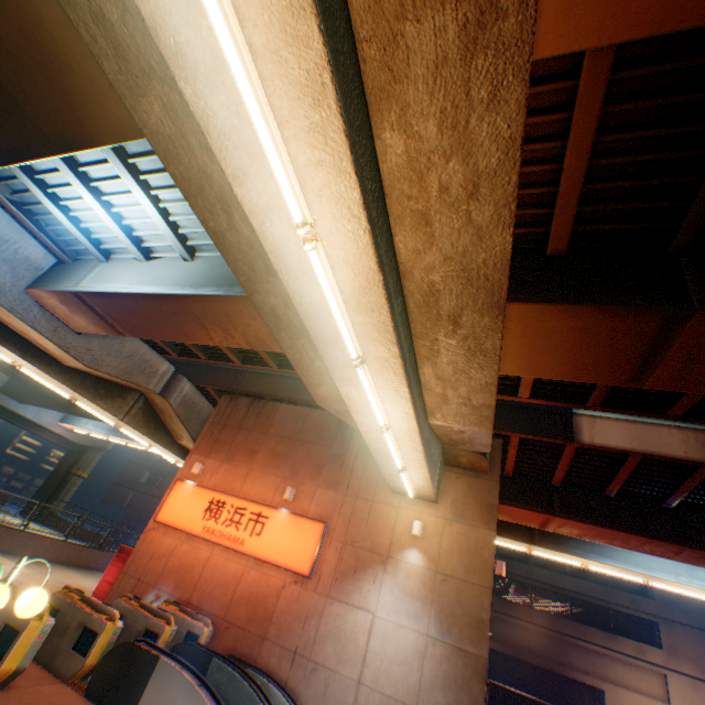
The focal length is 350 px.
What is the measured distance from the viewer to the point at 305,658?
32.2 feet

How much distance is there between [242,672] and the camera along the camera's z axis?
316 inches

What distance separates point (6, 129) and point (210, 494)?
38.9 ft

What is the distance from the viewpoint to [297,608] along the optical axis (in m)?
10.6

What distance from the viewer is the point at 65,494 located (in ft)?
110

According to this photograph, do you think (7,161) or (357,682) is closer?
(7,161)

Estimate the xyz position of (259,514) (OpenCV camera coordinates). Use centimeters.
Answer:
(-330, 575, 1248)

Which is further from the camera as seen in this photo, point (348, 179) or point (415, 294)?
point (415, 294)

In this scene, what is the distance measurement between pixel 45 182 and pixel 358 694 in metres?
15.7

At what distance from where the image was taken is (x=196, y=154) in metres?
4.45

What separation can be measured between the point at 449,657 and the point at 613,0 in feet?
40.8

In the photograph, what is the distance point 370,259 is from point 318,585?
10.7m

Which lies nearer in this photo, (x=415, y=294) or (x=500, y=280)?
(x=500, y=280)

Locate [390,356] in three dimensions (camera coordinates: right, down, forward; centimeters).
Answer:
(60, 6, 561)

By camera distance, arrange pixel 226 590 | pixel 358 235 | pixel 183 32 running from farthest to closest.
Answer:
1. pixel 226 590
2. pixel 358 235
3. pixel 183 32

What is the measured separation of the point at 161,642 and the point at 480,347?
1059 centimetres

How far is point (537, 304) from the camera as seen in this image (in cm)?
578

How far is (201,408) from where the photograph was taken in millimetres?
18359

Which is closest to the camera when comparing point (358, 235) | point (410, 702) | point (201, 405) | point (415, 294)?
point (358, 235)

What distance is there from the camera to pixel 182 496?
13.7m

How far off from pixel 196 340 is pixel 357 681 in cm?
1027

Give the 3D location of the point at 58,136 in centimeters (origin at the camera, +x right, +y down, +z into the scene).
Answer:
(-494, -365, 594)

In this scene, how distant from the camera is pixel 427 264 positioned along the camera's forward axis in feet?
15.5
